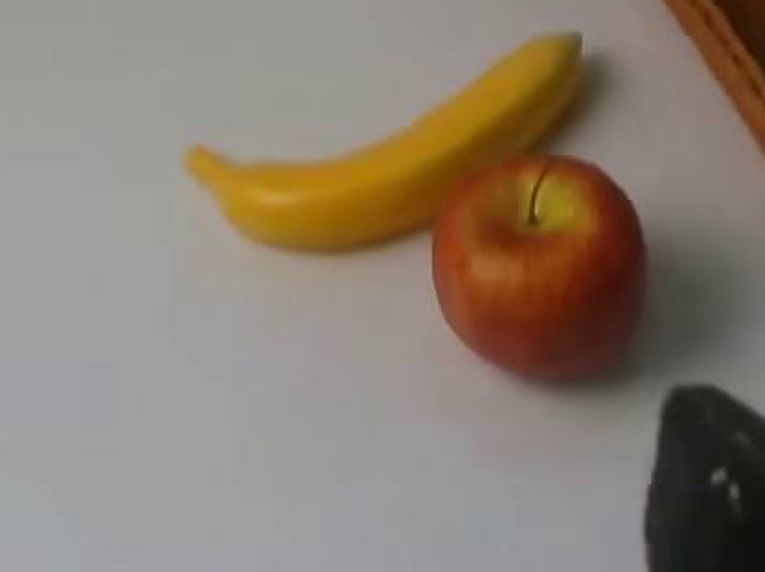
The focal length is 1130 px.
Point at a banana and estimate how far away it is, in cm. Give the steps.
Pixel: (391, 172)
Endpoints: (224, 214), (572, 104)
Span in pixels = √((572 - 224)² + (214 - 104)²) = 365 px
Real span ≈ 17.2 cm
Distance = focal length · real span / span in pixels = 1130 · 17.2 / 365 = 53.2 cm
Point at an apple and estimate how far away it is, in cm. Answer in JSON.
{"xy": [541, 264], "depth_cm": 40.1}
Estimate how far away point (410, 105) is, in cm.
55.5
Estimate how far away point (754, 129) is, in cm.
46.8
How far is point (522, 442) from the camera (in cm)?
43.1
